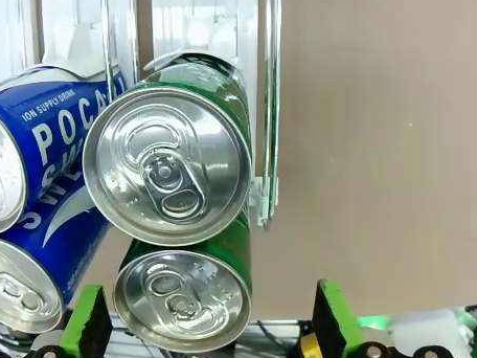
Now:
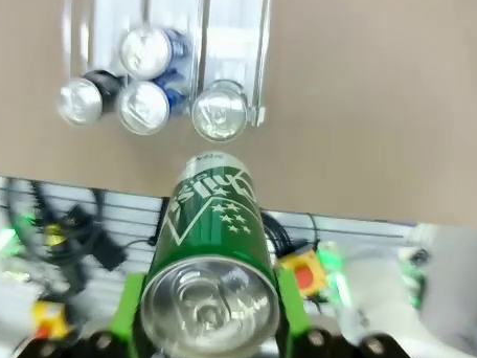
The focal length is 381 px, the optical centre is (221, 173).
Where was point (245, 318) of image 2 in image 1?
moved
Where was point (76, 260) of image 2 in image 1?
hidden
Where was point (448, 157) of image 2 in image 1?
out of view
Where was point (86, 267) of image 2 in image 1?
hidden
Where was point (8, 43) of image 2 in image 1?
out of view
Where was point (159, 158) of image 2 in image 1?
[110, 264]
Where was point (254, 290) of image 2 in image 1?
moved
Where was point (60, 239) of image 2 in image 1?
hidden
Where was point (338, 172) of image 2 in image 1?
[402, 258]
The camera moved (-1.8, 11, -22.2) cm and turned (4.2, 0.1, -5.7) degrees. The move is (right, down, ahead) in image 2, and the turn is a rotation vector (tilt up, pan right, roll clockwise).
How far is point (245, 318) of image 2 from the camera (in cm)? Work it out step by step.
Same point in image 1: it moved, so can't triangulate
Estimated depth ≈ 12.0 cm
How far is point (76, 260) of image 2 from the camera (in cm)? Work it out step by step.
Same point in image 1: hidden, so can't triangulate
Estimated depth ≈ 72.4 cm
